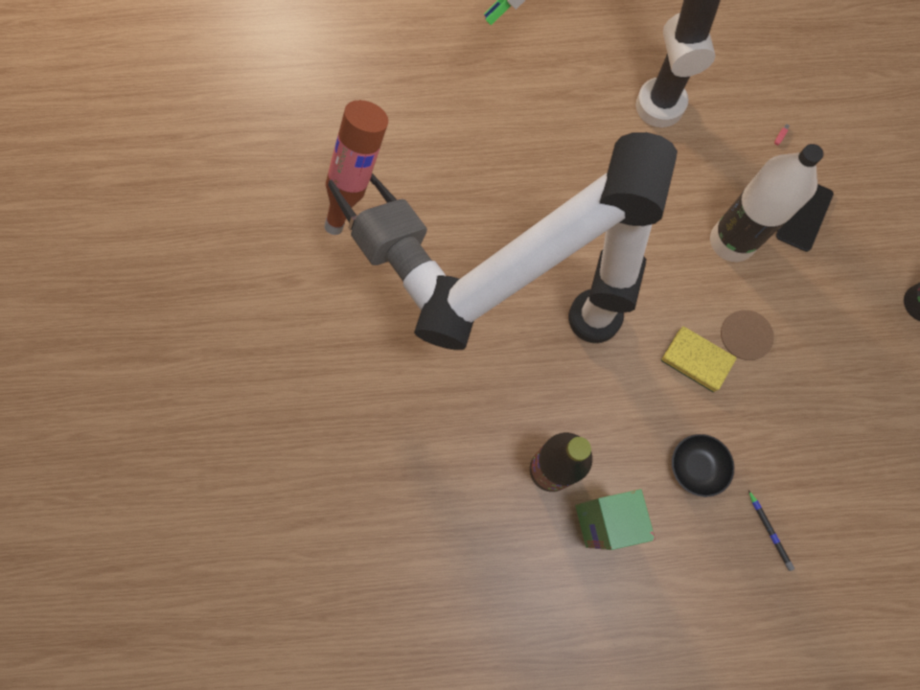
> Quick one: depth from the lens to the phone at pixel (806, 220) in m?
1.32 meters.
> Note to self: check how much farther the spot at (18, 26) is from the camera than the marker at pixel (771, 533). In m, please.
0.29 meters.
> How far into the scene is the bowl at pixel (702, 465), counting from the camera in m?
1.20 meters.
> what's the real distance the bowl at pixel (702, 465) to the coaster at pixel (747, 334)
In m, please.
0.26 meters.
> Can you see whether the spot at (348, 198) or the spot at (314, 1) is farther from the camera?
The spot at (314, 1).
